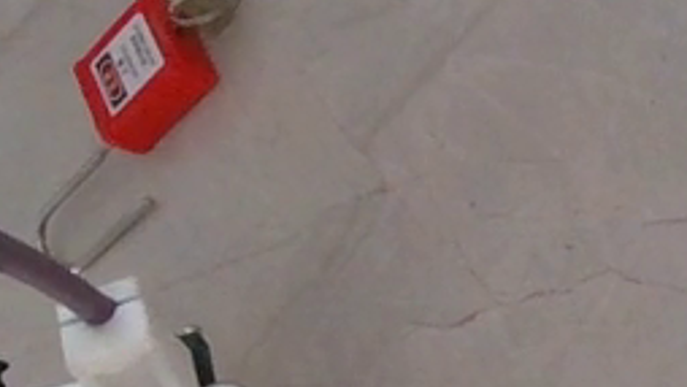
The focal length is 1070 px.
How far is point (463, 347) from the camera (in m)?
0.319
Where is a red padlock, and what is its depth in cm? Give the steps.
Pixel: (144, 74)
Endpoints: (93, 126), (194, 24)
Size in the image = √((194 − 93)² + (126 − 24)²) = 144 px
Real size ≈ 5.2 cm
Distance = focal length × real size ÷ size in the image = 1070 × 5.2 ÷ 144 = 38.6 cm
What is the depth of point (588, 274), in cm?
30.2
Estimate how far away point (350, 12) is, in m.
0.359
